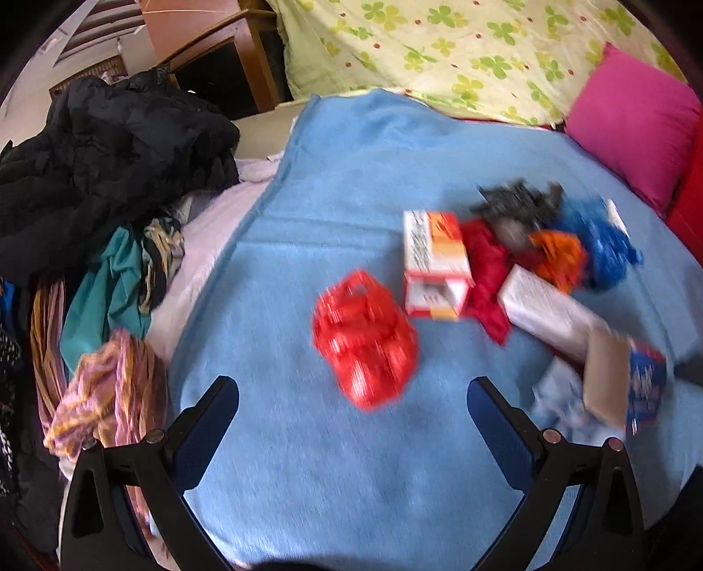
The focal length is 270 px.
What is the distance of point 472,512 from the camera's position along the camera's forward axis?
0.12 meters

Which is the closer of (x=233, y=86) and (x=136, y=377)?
(x=136, y=377)

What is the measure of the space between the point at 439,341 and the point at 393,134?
433 millimetres

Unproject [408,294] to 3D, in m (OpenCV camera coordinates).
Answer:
(0.043, -0.005, 0.198)

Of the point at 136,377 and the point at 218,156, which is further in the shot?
the point at 218,156

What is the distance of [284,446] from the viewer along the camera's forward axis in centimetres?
17.7

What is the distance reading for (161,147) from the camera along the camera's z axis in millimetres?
288

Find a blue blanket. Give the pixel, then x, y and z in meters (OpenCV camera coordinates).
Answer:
(333,473), at (-0.012, 0.120, 0.161)

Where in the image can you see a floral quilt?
[440,48]

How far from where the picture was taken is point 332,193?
362 mm

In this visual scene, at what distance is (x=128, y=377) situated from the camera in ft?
0.61

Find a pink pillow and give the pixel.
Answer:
(636,131)

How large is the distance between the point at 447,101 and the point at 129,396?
0.89 metres

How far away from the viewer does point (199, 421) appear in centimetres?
7.3

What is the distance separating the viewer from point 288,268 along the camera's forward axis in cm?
28.2

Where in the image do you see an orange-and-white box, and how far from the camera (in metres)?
(432, 259), 0.189 metres

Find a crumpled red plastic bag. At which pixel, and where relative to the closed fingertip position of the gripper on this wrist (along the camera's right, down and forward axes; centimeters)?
(365, 337), offset (0.9, -1.3, 3.1)

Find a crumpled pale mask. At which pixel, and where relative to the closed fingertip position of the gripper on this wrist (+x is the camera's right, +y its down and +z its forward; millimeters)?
(558,395), offset (142, 29, 5)

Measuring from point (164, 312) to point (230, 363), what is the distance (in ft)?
0.53

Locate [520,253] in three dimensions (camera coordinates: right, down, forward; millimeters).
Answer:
(149, -42, 200)

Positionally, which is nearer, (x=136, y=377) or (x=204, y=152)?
(x=136, y=377)

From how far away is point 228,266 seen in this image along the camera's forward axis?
310mm

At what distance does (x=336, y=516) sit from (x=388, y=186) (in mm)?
376
